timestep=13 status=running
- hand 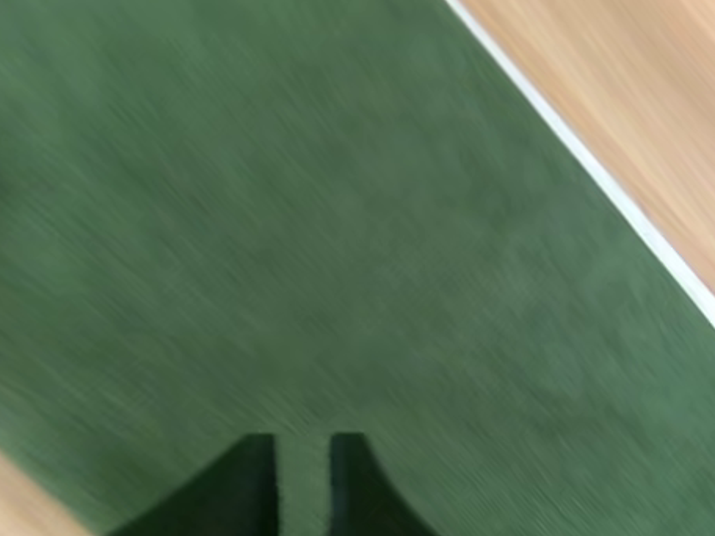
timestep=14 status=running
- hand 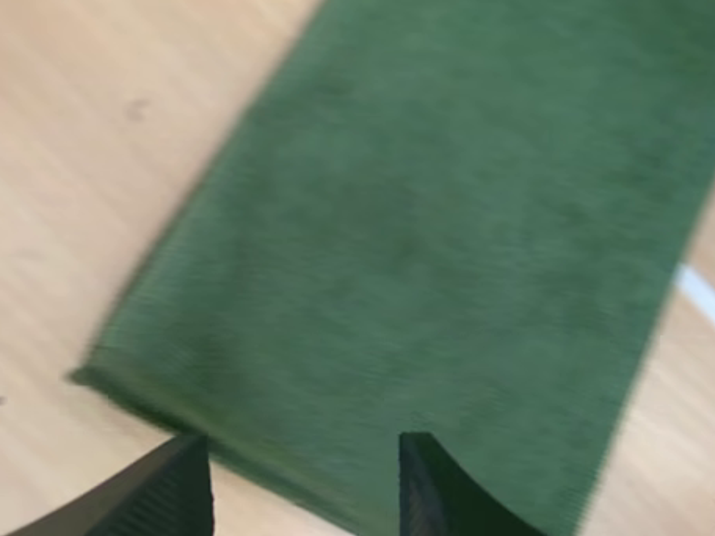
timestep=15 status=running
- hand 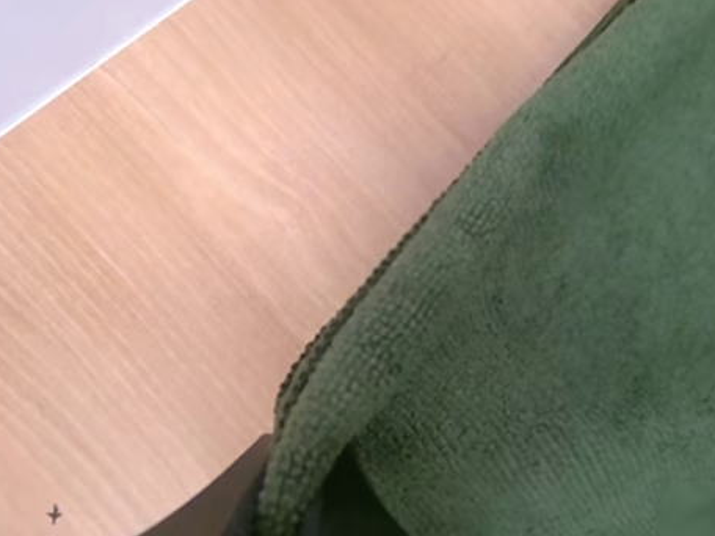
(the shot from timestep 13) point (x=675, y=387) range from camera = 223 millimetres
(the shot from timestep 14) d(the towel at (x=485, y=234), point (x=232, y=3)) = 142 millimetres
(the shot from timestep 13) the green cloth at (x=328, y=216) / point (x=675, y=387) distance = 144 millimetres
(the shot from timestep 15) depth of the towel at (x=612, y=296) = 186 millimetres
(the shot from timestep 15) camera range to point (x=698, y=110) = 200 millimetres
